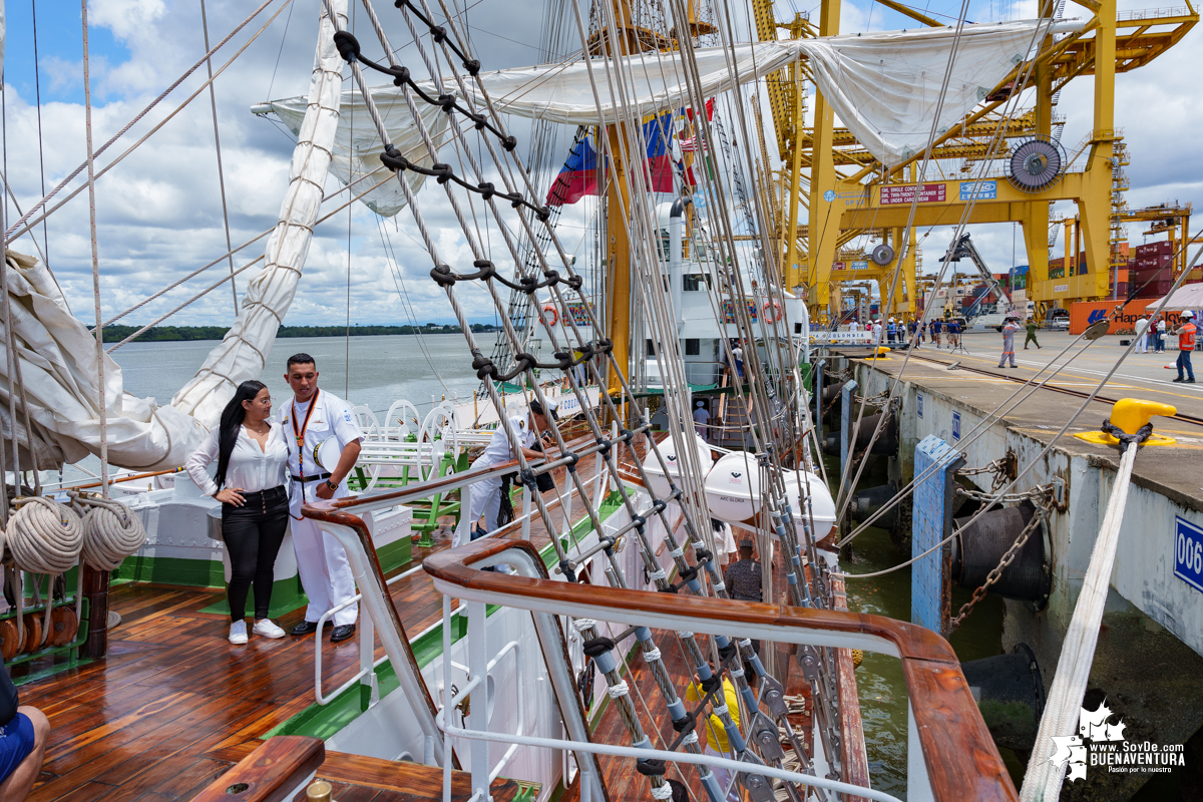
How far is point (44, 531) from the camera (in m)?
2.63
